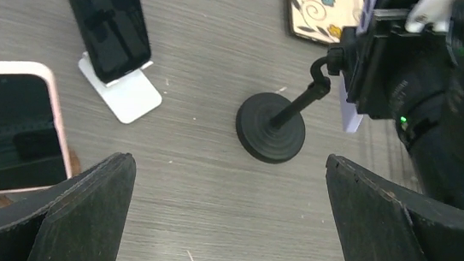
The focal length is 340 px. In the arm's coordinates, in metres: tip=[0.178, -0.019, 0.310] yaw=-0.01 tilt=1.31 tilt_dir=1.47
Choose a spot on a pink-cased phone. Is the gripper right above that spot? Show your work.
Pink-cased phone: at (11, 127)
Going straight down, the gripper lands at: (150, 230)
Offset right in the picture ≈ -0.132 m
Offset up in the picture ≈ 0.059 m
Picture right, in the arm's axes = (cos(yaw), sin(yaw)) = (cos(-0.01), sin(-0.01)) = (1.000, -0.010)
Picture up, in the arm's axes = (-sin(yaw), cos(yaw)) = (0.010, 1.000)
Move = offset right * picture right + offset up * picture up = -0.132 * (1.000, -0.010) + 0.059 * (0.010, 1.000) = (-0.131, 0.060) m
New position = tip + move = (0.178, -0.019) + (-0.131, 0.060) = (0.047, 0.041) m
Length of the move = sqrt((-0.131)^2 + 0.060^2) = 0.144 m
Lined up (within 0.02 m)? 0.144 >= 0.02, so no
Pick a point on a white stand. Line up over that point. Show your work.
White stand: at (126, 97)
Going straight down, the gripper lands at: (150, 230)
Offset right in the picture ≈ -0.050 m
Offset up in the picture ≈ 0.169 m
Picture right, in the arm's axes = (cos(yaw), sin(yaw)) = (cos(-0.01), sin(-0.01)) = (1.000, -0.010)
Picture up, in the arm's axes = (-sin(yaw), cos(yaw)) = (0.010, 1.000)
Move = offset right * picture right + offset up * picture up = -0.050 * (1.000, -0.010) + 0.169 * (0.010, 1.000) = (-0.048, 0.170) m
New position = tip + move = (0.178, -0.019) + (-0.048, 0.170) = (0.130, 0.151) m
Length of the move = sqrt((-0.048)^2 + 0.170^2) = 0.177 m
Lined up already (within 0.02 m)? 0.177 >= 0.02, so no
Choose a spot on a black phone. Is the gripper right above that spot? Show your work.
Black phone: at (104, 7)
Going straight down, the gripper lands at: (150, 230)
Offset right in the picture ≈ -0.084 m
Offset up in the picture ≈ 0.206 m
Picture right, in the arm's axes = (cos(yaw), sin(yaw)) = (cos(-0.01), sin(-0.01)) = (1.000, -0.010)
Picture up, in the arm's axes = (-sin(yaw), cos(yaw)) = (0.010, 1.000)
Move = offset right * picture right + offset up * picture up = -0.084 * (1.000, -0.010) + 0.206 * (0.010, 1.000) = (-0.082, 0.207) m
New position = tip + move = (0.178, -0.019) + (-0.082, 0.207) = (0.096, 0.188) m
Length of the move = sqrt((-0.082)^2 + 0.207^2) = 0.223 m
Lined up (within 0.02 m)? 0.223 >= 0.02, so no
